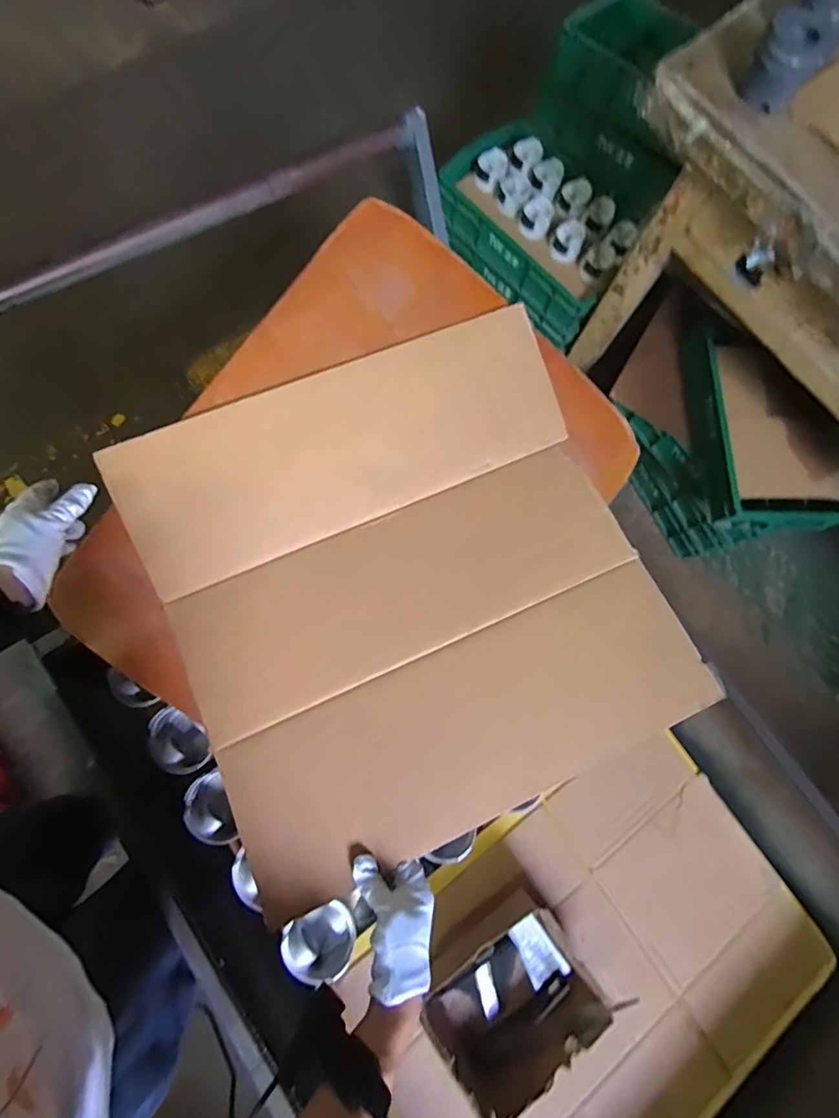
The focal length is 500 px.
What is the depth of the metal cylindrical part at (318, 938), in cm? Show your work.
Edges: (319, 906), (319, 988)
Physical size: about 10.7 cm
Apparent size = 988 - 906 = 82 px
Depth = focal length * physical size / apparent size = 500 * 10.7 / 82 = 65.2 cm
